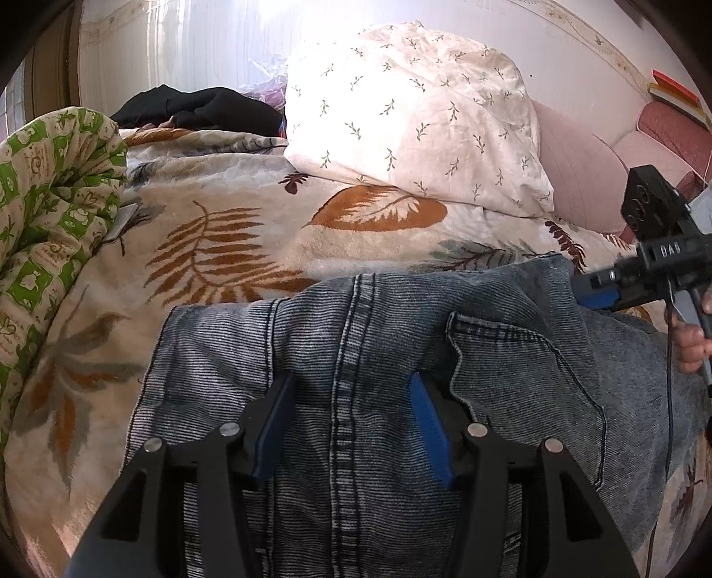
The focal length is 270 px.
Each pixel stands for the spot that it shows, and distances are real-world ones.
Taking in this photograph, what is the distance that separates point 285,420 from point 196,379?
43mm

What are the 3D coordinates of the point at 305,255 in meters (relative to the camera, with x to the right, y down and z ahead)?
(-0.036, -0.040, 0.207)

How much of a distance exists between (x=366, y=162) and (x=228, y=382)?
278mm

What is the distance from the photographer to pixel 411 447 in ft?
0.31

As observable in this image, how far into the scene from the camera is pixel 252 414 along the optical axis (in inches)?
3.09

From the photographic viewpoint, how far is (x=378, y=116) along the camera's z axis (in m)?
0.26

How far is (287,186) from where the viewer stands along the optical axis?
0.29 m

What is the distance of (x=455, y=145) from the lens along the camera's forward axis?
26.9 centimetres

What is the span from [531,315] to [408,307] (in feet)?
0.25

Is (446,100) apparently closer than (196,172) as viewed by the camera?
Yes

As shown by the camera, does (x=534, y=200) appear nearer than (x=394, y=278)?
No

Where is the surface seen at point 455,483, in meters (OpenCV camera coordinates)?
(0.027, 0.047, 0.058)

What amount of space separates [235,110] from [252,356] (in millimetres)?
389

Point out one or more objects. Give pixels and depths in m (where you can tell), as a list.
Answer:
- pants (400, 355): 0.105 m
- pillow (414, 115): 0.256 m
- green quilt (49, 200)

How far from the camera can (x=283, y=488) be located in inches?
3.17

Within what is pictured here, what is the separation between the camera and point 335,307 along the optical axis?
109mm

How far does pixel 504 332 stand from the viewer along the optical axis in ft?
0.40

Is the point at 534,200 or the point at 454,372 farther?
the point at 534,200
